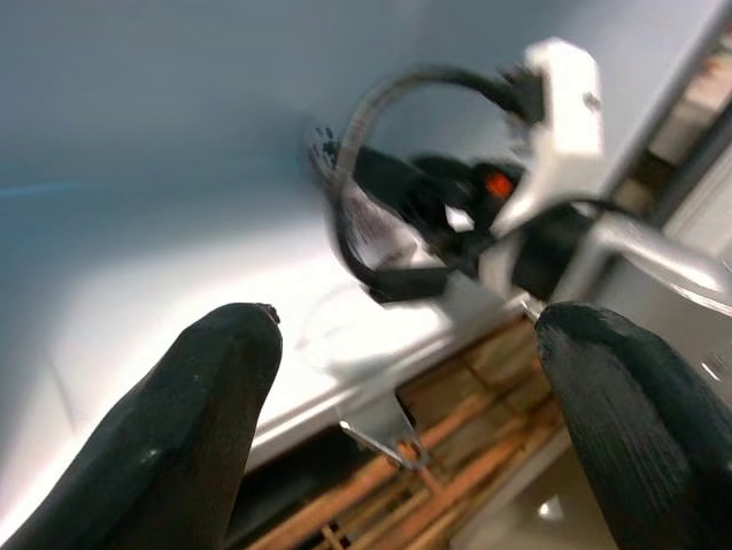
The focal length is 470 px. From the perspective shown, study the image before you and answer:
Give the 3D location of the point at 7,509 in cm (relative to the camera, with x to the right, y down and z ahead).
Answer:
(-11.9, 7.8, 15.7)

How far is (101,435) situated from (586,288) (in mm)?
169

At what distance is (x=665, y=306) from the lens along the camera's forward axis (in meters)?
0.154

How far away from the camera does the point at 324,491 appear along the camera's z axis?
0.246 meters

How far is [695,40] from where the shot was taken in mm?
266

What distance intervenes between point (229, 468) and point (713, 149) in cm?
31.8

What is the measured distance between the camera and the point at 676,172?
0.290 metres

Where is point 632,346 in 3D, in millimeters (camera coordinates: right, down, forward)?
(41, 11, 70)

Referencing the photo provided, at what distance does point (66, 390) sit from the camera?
196 mm

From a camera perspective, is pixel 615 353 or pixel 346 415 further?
pixel 346 415

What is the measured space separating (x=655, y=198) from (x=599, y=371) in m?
0.280

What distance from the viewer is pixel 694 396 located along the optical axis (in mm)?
60

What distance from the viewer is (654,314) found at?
0.519 ft

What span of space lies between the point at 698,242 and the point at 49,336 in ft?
1.189

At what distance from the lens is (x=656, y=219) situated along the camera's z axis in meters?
0.301

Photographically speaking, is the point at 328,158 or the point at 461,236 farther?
the point at 328,158

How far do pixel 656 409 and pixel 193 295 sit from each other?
236 millimetres

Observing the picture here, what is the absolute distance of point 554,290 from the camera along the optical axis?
0.192 metres

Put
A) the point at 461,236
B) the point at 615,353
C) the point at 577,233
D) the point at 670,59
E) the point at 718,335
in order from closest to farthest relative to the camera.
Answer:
the point at 615,353
the point at 718,335
the point at 577,233
the point at 461,236
the point at 670,59

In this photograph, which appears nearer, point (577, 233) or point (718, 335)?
point (718, 335)

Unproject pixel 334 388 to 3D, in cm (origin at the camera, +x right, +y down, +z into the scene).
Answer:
(-1.6, 5.9, 24.4)

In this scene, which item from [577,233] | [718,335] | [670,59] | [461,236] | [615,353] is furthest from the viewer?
[670,59]

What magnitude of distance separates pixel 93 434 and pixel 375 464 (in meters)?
0.221
